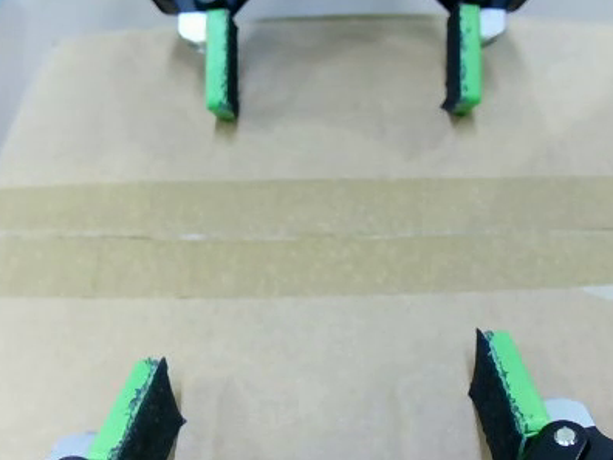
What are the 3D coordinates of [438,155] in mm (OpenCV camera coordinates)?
(50, -28, 208)

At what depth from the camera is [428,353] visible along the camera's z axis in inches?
6.35

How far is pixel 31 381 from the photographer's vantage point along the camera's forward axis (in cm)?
17.1

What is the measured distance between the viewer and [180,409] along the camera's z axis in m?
0.158

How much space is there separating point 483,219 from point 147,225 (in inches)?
4.79

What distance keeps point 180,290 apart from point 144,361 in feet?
0.160

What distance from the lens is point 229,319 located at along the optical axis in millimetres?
177

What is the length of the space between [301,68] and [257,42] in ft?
0.100

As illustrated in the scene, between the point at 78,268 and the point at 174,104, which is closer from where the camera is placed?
the point at 78,268

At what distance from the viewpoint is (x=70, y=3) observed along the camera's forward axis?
0.466m

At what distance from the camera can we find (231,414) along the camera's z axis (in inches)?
6.18

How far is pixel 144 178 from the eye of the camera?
0.711ft

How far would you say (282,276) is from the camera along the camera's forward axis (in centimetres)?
18.5

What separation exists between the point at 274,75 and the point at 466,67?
0.086 m

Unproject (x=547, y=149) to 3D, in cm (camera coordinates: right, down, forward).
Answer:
(9.4, -3.1, 20.4)

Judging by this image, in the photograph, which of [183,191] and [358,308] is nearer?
[358,308]

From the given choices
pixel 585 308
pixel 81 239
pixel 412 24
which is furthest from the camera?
pixel 412 24

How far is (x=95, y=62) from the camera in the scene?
26.3 centimetres

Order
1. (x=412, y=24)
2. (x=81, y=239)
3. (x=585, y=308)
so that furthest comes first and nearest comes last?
(x=412, y=24), (x=81, y=239), (x=585, y=308)

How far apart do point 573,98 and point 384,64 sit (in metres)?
0.085

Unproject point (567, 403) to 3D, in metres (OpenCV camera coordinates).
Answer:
(0.058, 0.039, 0.112)

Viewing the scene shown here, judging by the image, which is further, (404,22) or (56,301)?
(404,22)

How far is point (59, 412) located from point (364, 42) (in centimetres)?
20.0
